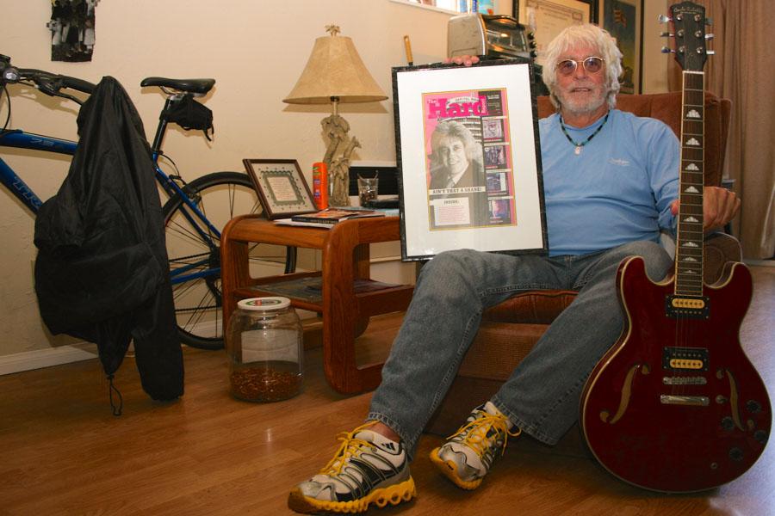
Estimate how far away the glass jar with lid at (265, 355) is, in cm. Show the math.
Edges: (265, 296), (265, 402)
Actual span ≈ 31.3 cm
Apparent span = 402 − 296 = 106 px
Focal length ≈ 710 px
Distance from the camera = focal length × actual span ÷ apparent span = 710 × 31.3 ÷ 106 = 209.7 cm
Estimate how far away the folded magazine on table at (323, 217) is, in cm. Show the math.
Edges: (273, 220), (386, 214)
Actual span ≈ 34.3 cm
Apparent span = √((386 − 273)² + (220 − 214)²) = 113 px
Distance from the camera = focal length × actual span ÷ apparent span = 710 × 34.3 ÷ 113 = 215.5 cm
